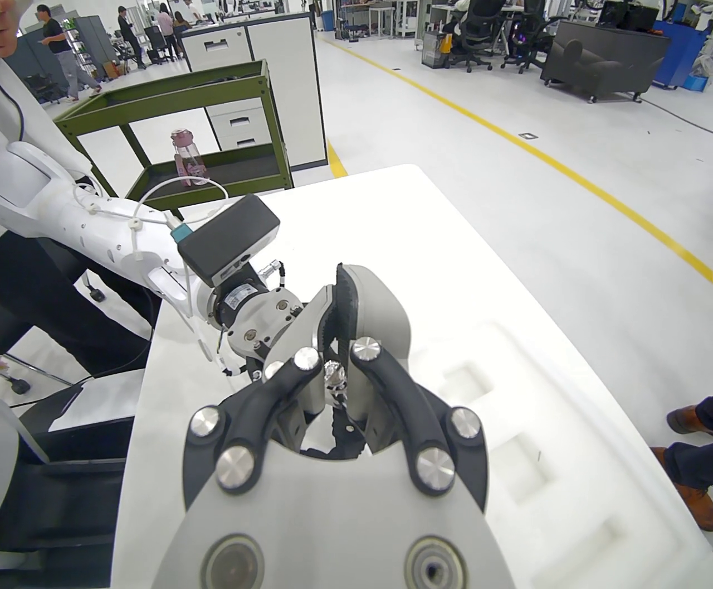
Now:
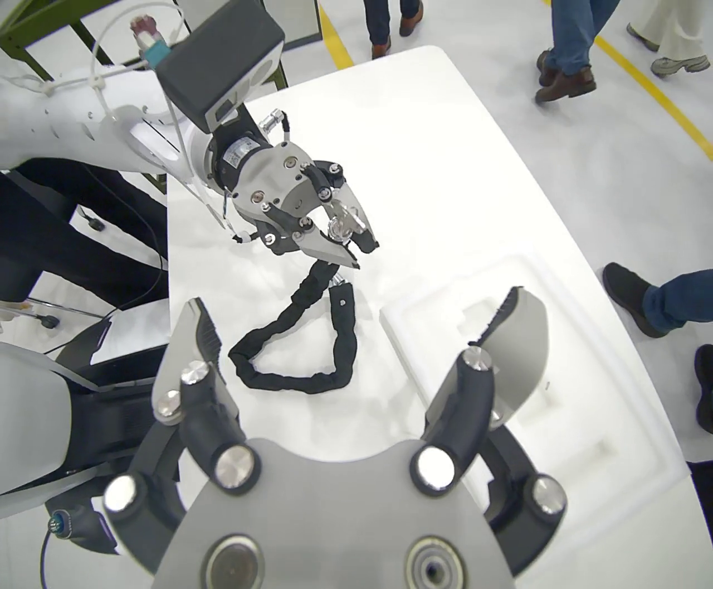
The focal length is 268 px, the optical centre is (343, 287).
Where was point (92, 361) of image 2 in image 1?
[51, 428]
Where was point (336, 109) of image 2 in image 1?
[333, 204]
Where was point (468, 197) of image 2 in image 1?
[446, 273]
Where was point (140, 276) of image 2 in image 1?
[127, 346]
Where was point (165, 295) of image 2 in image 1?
[143, 369]
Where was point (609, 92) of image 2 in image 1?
[571, 204]
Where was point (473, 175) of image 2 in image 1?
[449, 256]
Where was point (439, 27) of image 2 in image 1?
[424, 158]
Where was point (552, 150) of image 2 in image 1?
[528, 250]
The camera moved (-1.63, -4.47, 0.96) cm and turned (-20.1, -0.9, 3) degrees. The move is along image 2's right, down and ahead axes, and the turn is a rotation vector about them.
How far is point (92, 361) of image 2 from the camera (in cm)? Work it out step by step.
In image 1: (51, 428)
Lens distortion: too large to triangulate
Estimated depth: about 66.3 cm
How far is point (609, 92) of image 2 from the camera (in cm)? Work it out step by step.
In image 1: (571, 204)
Lens distortion: too large to triangulate
Estimated depth: about 114.4 cm
